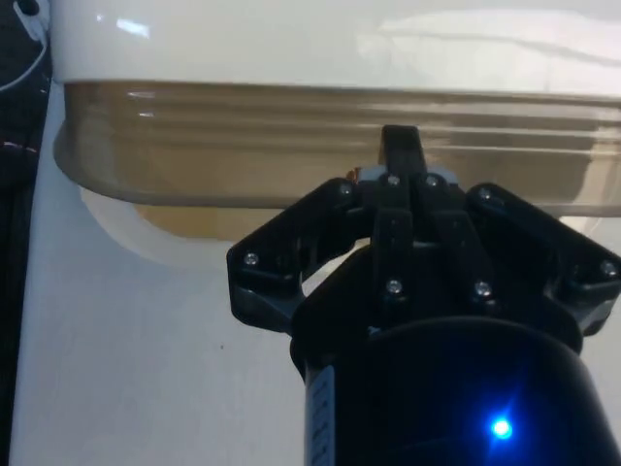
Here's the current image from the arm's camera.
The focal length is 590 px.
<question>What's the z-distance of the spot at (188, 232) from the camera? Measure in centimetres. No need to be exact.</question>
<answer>It's roughly 38cm from the lens.</answer>
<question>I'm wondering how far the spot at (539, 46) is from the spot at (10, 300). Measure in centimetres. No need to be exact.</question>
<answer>Close to 132cm.</answer>
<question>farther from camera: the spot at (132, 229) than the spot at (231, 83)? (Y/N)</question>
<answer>Y.</answer>
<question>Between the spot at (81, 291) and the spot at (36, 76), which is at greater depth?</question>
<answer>I'd go with the spot at (36, 76).</answer>
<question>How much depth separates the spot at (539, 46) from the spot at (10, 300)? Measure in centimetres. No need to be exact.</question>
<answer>Close to 107cm.</answer>
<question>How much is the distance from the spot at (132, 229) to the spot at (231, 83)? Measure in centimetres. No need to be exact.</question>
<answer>Straight line: 17cm.</answer>
